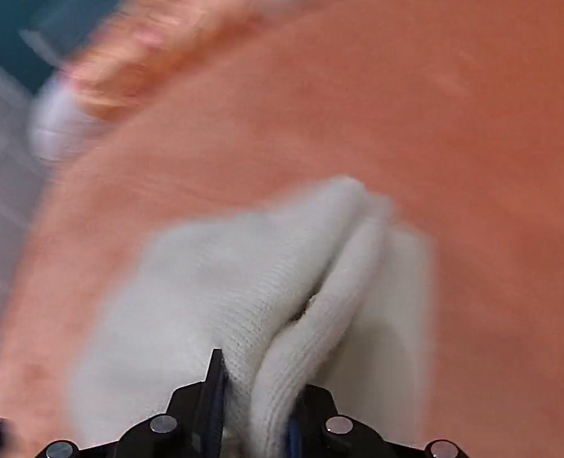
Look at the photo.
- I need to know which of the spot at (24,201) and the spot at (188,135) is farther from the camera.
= spot at (24,201)
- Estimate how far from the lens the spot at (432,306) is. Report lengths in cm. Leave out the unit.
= 22.5
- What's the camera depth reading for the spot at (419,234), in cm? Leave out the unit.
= 26.3
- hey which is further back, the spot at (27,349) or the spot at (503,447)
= spot at (27,349)
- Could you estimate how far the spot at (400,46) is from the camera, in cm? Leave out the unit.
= 44.2
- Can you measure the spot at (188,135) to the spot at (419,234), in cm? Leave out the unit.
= 47.6
